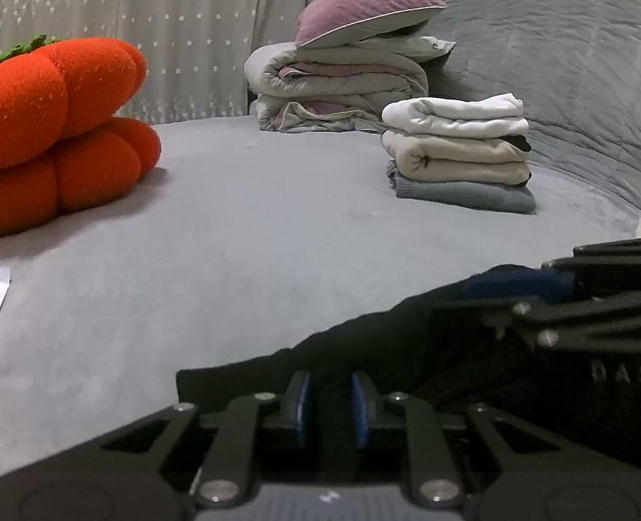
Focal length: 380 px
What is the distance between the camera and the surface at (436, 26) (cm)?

108.6

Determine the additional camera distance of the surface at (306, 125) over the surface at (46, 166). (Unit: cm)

62.4

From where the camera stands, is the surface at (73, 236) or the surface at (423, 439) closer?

surface at (423, 439)

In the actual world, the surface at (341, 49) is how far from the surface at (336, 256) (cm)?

82.1

